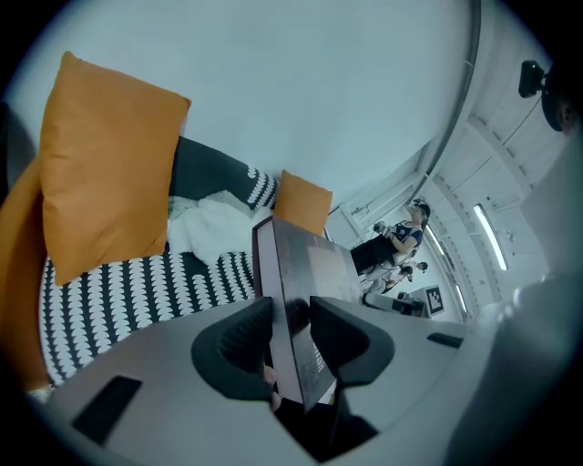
Input: Tell me the distance between the camera and the spot at (174, 205). (in millimeters)
Output: 439 mm
Input: How far apart are the spot at (291, 326) and the spot at (166, 182) in real space, point to point, in millimeters?
Output: 454 mm
Input: closer one? the spot at (291, 326) / the spot at (248, 250)
Output: The spot at (291, 326)
